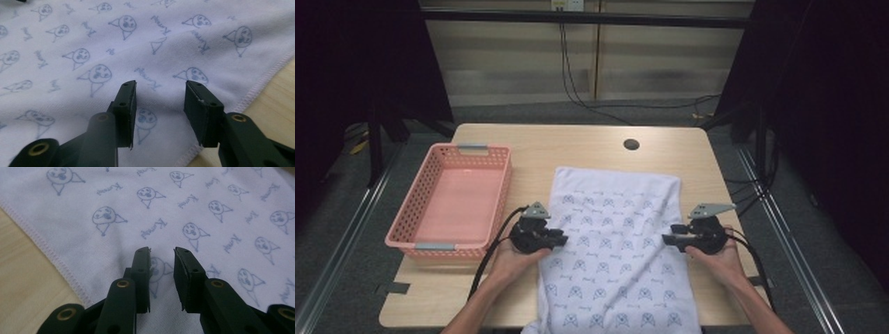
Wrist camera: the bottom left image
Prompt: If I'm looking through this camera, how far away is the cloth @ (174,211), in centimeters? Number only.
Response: 16.4

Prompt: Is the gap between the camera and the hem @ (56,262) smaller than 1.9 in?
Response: No

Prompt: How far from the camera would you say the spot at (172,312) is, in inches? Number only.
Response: 3.8

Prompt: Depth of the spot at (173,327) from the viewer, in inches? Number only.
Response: 3.6

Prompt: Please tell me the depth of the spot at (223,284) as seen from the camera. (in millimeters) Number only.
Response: 69

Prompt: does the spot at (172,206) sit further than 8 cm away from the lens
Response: Yes

